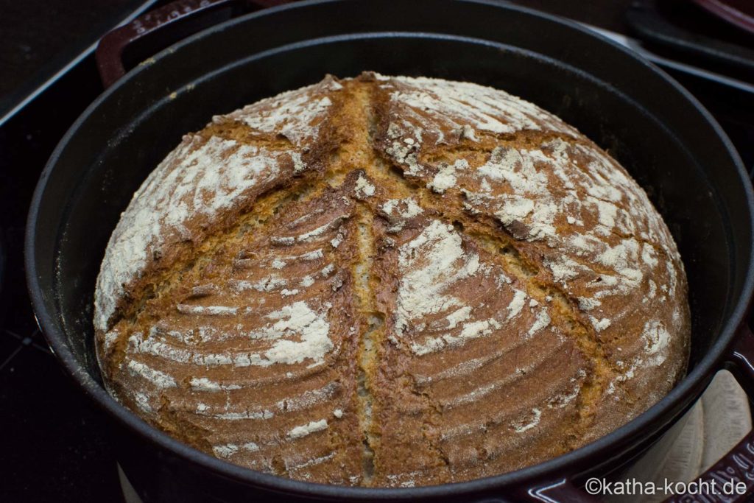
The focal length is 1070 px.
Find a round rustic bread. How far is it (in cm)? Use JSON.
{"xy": [388, 286], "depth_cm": 41.3}
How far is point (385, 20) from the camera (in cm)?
53.3
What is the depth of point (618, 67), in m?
0.51
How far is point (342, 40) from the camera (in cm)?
53.4
